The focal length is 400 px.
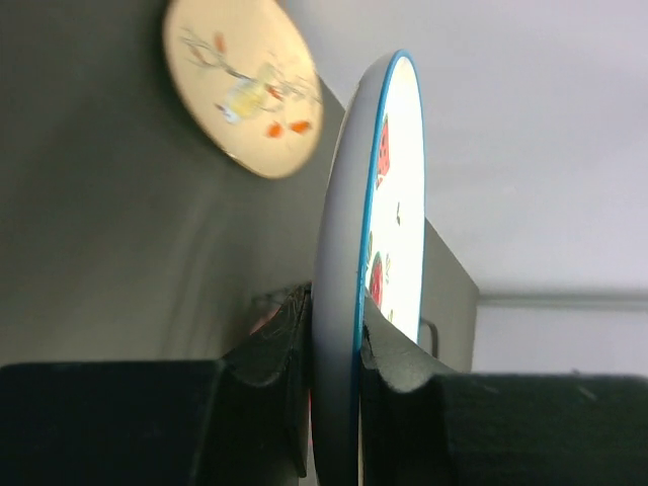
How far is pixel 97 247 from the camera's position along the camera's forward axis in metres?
0.291

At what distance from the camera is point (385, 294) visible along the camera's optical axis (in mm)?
235

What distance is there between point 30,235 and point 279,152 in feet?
0.798

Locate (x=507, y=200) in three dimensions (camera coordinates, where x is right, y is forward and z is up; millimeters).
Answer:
(304, 670, 73)

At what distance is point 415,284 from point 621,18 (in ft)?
1.168

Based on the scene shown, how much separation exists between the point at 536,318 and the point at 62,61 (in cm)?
100.0

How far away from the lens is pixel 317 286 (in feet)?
0.305

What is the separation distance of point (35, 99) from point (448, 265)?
75.3cm

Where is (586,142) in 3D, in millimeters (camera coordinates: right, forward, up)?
(344, 523, 135)

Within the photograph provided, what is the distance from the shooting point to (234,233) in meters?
0.395

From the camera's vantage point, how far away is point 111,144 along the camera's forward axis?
305mm

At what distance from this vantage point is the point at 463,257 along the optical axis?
2.901 ft

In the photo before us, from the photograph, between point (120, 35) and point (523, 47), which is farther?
point (523, 47)

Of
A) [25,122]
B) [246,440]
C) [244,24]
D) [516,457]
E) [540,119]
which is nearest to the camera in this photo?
[516,457]

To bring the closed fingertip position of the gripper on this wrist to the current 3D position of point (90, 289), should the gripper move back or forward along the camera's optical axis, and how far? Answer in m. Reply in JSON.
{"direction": "forward", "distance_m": 0.136}

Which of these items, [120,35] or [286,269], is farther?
[286,269]

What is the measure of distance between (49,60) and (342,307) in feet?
1.011

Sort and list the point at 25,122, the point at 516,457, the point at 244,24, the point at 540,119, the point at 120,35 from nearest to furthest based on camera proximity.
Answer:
the point at 516,457 < the point at 25,122 < the point at 120,35 < the point at 244,24 < the point at 540,119

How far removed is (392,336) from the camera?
3.70 inches

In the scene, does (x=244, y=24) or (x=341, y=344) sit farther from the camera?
(x=244, y=24)

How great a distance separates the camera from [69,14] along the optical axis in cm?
28.7

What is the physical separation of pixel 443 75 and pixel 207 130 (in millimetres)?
302

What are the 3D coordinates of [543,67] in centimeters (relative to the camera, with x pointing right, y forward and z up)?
(24.3, 44.4, 20.0)

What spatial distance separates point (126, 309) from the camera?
30.3 centimetres

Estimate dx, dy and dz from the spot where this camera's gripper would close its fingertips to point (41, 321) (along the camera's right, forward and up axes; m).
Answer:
(-0.193, 0.111, -0.033)

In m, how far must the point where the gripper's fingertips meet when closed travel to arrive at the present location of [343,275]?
0.060

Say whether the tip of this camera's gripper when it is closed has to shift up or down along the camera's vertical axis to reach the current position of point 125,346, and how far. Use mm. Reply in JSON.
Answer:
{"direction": "down", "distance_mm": 60}
